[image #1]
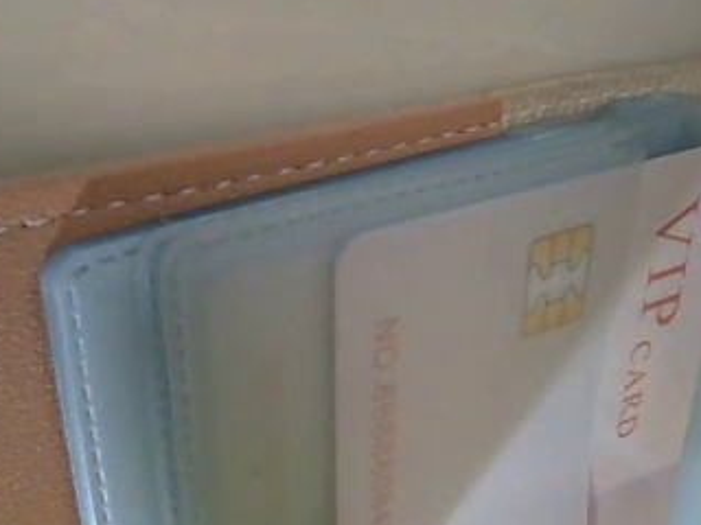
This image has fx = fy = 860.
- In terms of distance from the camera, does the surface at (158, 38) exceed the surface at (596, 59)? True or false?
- false
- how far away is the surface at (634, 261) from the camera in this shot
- 9.7 cm
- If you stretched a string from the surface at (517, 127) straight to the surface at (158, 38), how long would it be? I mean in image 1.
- 3.9 cm
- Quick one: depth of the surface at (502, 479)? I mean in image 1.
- 9.9 cm
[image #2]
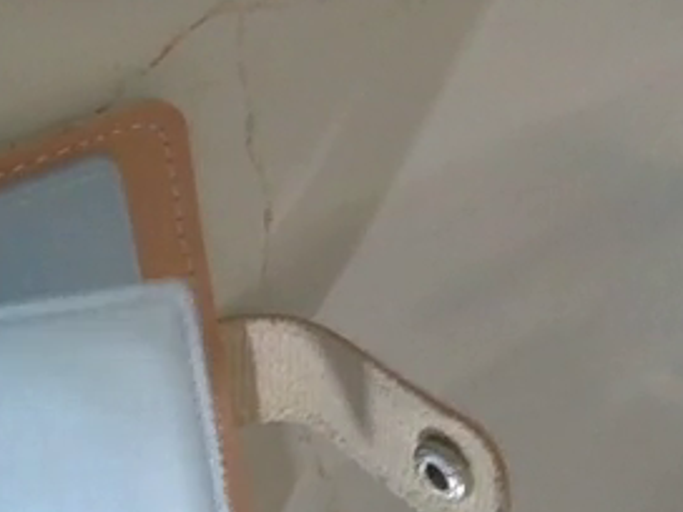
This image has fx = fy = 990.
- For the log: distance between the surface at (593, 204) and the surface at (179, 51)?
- 11.7 cm
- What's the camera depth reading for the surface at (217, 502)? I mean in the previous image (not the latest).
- 7.8 cm
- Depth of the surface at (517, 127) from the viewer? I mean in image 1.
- 8.9 cm
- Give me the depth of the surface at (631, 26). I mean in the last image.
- 20.4 cm
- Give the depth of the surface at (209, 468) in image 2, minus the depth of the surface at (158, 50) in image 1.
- 8.7 cm
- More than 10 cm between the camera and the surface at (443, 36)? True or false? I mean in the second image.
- true
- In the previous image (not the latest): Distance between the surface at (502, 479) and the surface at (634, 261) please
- 2.9 cm
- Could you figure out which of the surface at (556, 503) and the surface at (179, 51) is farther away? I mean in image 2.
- the surface at (556, 503)
